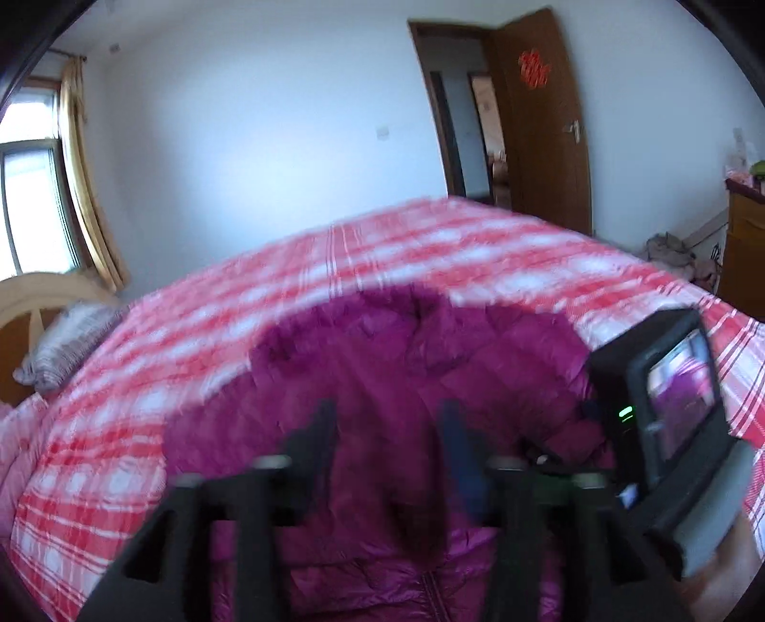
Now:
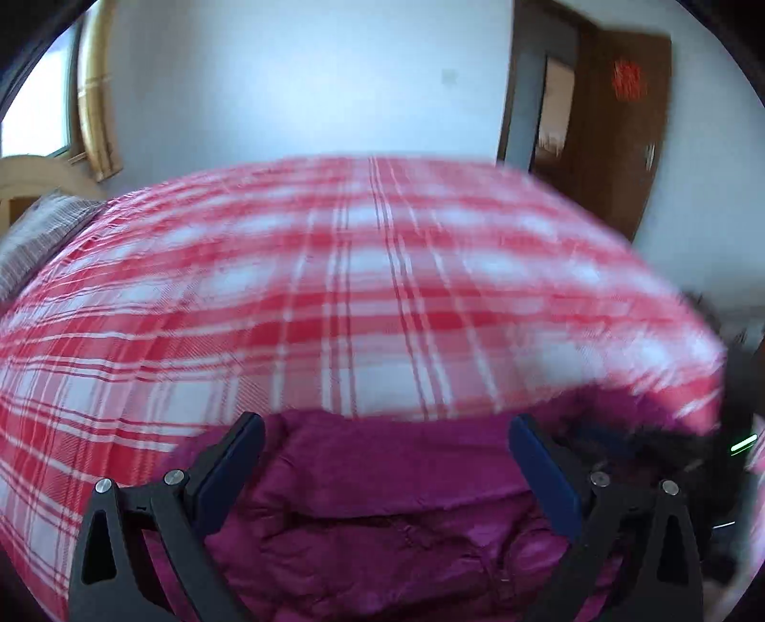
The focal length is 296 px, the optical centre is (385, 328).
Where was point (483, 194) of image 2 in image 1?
[409, 228]
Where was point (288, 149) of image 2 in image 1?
[266, 234]
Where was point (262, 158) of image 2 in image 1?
[247, 247]
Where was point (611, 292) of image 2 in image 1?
[498, 260]
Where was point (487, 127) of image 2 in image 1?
[430, 163]
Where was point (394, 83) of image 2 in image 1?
[338, 152]
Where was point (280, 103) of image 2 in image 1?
[249, 195]
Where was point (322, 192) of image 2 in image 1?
[291, 264]
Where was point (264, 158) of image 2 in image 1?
[249, 247]
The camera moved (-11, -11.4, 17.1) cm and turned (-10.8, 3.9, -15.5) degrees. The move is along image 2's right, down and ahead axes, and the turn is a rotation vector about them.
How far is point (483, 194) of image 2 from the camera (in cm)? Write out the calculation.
Same point in image 1: (409, 228)
Lens distortion: too large to triangulate
Depth ≈ 59.7 cm
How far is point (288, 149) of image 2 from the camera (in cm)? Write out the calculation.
Same point in image 1: (266, 234)
Lens distortion: too large to triangulate
Depth ≈ 151.4 cm
